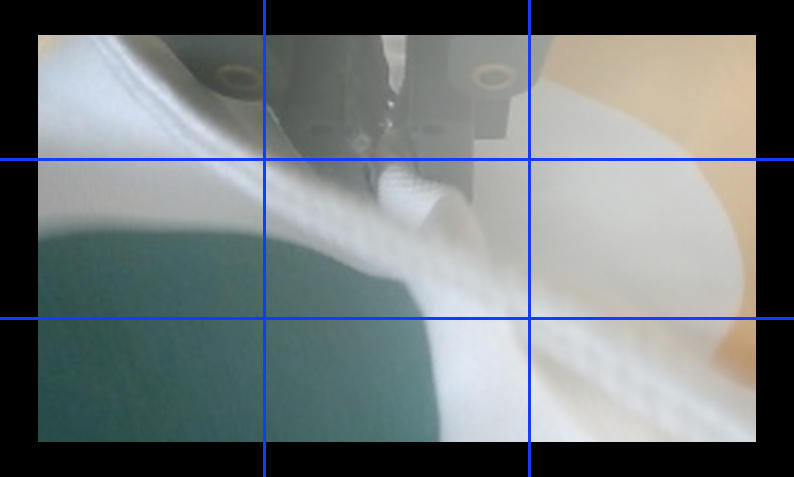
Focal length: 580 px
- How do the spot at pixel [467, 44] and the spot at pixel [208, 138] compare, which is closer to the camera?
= spot at pixel [467, 44]
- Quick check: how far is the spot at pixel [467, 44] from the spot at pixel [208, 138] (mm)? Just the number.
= 41
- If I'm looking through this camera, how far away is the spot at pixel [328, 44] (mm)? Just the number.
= 78
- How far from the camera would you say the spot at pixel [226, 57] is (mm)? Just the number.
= 68
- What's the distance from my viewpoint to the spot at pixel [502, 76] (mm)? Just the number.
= 69
